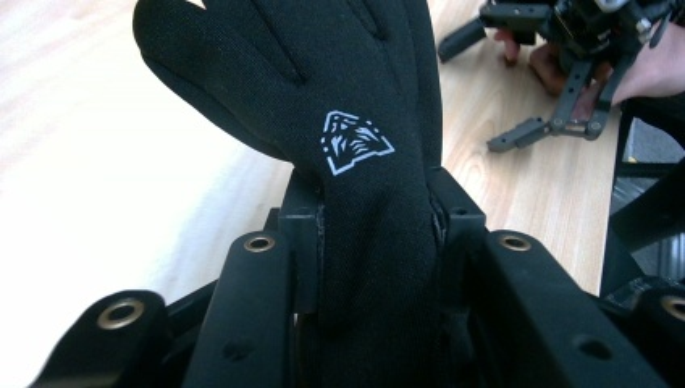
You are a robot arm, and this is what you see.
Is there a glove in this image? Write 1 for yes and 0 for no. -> 1
